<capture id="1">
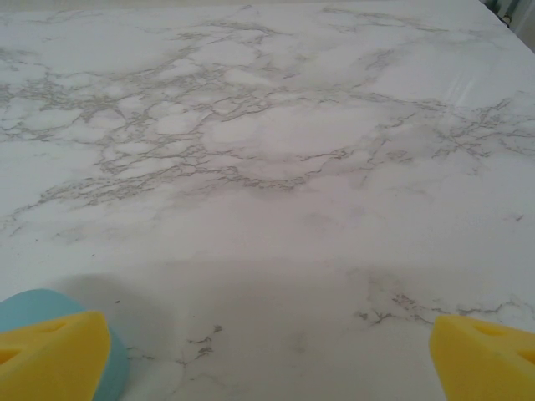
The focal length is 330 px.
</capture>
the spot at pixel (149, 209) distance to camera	18.9 centimeters
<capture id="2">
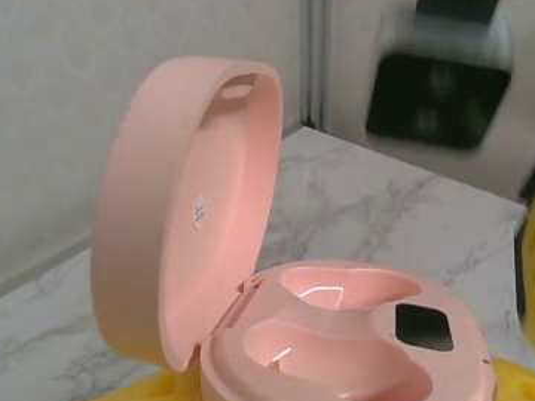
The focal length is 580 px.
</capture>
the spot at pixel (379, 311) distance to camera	8.7 centimeters
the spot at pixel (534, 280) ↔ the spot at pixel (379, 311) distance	8.6 centimeters
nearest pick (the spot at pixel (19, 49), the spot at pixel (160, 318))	the spot at pixel (160, 318)
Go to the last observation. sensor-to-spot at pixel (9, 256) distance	63.6 centimeters
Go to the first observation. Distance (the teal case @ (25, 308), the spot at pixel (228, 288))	8.3 centimeters
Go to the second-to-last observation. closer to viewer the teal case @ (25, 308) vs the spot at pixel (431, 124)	the teal case @ (25, 308)
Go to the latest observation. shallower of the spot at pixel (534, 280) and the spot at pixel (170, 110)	the spot at pixel (170, 110)
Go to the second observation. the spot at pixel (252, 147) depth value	10.5 centimeters
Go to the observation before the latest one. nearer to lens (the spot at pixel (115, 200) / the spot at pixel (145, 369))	the spot at pixel (145, 369)
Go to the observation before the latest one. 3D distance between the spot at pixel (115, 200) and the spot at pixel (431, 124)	21.6 centimeters
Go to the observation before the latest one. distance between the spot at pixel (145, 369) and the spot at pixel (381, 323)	10.5 centimeters
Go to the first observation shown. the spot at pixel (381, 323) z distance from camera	14.8 centimeters
